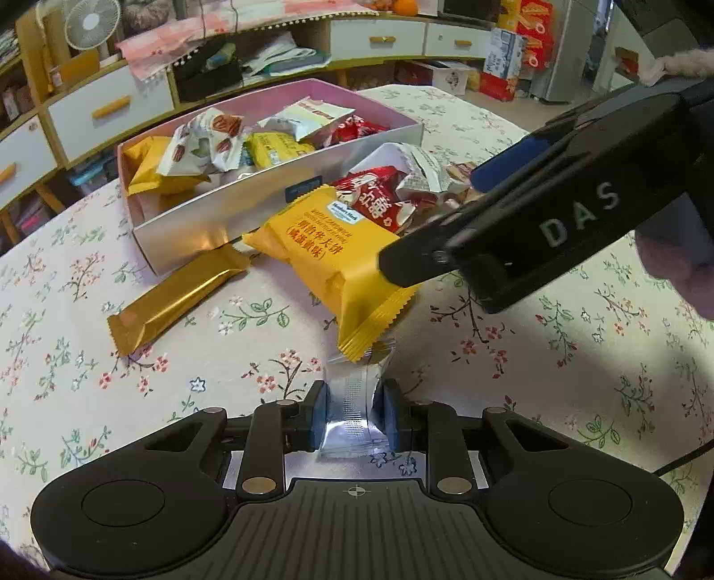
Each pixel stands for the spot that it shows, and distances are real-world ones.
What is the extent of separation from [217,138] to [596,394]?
32.0 centimetres

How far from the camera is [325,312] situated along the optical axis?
197 mm

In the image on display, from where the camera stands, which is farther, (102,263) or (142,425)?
(102,263)

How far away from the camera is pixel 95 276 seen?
0.213 metres

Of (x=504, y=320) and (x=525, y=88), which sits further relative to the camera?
(x=525, y=88)

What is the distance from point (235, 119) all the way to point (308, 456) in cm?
26.4

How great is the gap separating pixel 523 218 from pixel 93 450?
0.771 feet

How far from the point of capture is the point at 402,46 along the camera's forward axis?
103.2 cm

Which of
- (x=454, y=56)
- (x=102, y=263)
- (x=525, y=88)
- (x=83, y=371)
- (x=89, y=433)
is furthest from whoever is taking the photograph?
(x=525, y=88)

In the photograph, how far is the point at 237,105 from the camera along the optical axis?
317 mm

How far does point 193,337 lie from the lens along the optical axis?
18.6 centimetres

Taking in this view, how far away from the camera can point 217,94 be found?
79.7 cm

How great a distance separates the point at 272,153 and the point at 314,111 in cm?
8.1

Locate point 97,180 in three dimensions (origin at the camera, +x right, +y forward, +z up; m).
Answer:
(-0.796, 0.730, 0.388)

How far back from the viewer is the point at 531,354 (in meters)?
0.177

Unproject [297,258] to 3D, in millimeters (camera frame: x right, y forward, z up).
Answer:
(-33, 177, 26)

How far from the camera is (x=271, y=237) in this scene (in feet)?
0.633

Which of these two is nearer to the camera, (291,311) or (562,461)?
(562,461)

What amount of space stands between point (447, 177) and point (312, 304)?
0.140m

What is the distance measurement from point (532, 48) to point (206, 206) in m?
1.896

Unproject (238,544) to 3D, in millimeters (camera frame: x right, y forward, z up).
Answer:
(-20, 43, -40)

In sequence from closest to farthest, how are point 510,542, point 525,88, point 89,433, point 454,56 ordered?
point 510,542
point 89,433
point 454,56
point 525,88

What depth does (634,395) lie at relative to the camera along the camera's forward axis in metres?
0.158
